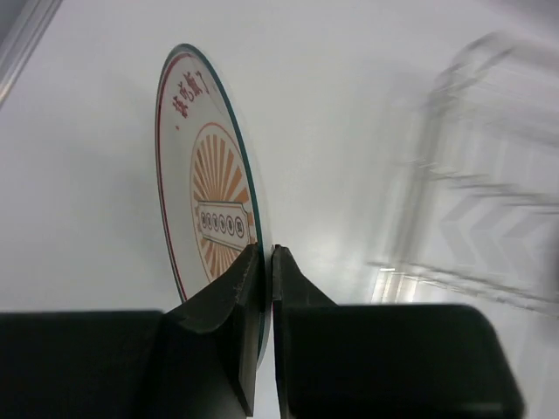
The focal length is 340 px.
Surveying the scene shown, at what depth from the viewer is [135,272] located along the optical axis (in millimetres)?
336

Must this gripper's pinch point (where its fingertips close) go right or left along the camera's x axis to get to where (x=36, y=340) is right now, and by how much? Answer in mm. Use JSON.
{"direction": "left", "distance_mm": 16}

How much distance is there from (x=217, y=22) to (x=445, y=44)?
0.256m

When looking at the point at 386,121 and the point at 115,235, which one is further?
the point at 386,121

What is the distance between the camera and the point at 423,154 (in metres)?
0.374

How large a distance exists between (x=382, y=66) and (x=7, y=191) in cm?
41.0

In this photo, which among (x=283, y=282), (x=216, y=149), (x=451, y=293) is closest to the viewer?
(x=283, y=282)

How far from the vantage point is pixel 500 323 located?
0.366 m

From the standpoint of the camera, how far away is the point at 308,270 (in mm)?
354

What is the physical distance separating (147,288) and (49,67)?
24.8 centimetres

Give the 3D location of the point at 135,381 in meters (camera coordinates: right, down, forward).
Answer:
(-0.013, 0.015, 0.030)

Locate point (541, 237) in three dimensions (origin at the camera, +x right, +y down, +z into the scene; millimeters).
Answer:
(288, 31, 378)

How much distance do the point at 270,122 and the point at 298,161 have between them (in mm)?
51

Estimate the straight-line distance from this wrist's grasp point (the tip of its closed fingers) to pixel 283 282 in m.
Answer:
0.052

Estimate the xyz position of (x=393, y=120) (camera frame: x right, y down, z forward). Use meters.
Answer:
(0.121, -0.098, 0.374)

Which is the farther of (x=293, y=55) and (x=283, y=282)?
(x=293, y=55)

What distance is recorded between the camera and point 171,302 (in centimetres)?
33.9

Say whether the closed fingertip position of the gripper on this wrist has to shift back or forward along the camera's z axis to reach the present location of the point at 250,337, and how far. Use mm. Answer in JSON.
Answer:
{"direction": "back", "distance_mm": 62}

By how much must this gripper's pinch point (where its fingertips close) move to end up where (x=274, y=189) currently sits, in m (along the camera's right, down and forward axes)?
(-0.002, -0.039, 0.208)

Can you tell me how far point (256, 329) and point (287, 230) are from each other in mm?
251

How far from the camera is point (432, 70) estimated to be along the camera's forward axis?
38.2 centimetres

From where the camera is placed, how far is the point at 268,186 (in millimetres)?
356

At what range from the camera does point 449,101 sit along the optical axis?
380 millimetres

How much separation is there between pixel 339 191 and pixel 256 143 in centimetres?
10.1

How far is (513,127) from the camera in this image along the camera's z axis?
385 mm

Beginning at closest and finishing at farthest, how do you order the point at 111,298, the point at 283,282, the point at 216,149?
the point at 283,282 → the point at 216,149 → the point at 111,298
